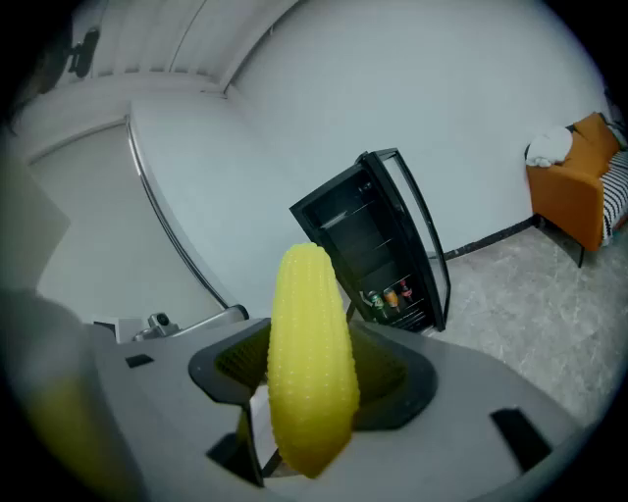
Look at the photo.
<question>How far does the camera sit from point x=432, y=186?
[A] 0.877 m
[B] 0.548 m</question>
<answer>[A] 0.877 m</answer>
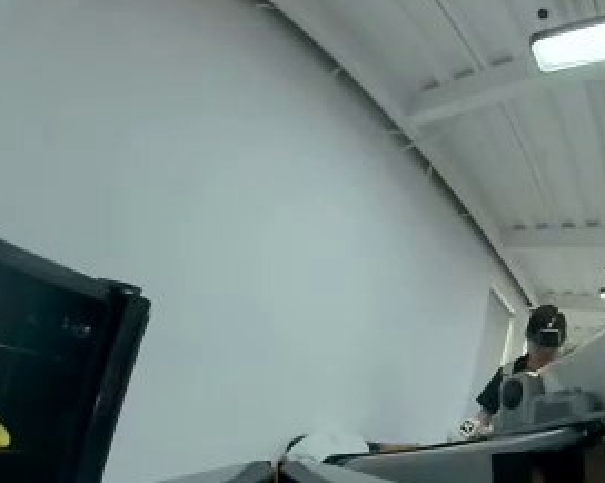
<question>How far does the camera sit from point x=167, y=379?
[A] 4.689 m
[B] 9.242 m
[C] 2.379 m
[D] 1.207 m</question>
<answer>[D] 1.207 m</answer>
